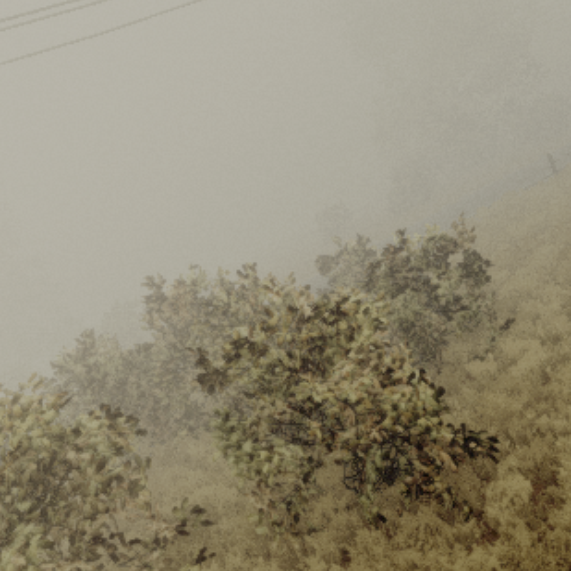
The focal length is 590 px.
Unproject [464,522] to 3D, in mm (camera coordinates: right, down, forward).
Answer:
(1867, 2474, 5933)

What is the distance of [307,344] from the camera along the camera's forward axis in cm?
679

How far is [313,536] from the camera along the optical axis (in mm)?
7179

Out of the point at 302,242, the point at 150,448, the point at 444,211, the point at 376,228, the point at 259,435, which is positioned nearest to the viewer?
the point at 259,435

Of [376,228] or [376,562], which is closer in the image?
[376,562]

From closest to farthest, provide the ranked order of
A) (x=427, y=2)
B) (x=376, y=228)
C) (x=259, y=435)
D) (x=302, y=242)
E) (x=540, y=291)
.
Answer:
1. (x=259, y=435)
2. (x=540, y=291)
3. (x=376, y=228)
4. (x=427, y=2)
5. (x=302, y=242)

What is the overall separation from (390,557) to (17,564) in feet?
11.7

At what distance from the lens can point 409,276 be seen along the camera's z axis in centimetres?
1015

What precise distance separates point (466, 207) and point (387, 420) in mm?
24885

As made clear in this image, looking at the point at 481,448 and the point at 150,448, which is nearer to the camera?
the point at 481,448

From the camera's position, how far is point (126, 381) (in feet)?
43.3

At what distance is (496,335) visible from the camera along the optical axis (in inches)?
405

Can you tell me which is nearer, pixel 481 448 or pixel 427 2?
pixel 481 448

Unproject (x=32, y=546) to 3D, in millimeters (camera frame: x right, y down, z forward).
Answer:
(-2387, 2470, 5392)

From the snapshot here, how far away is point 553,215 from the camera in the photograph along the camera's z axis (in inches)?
697

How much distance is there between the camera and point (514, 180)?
101ft

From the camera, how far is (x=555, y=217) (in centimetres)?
1696

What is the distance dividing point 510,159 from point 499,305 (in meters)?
33.9
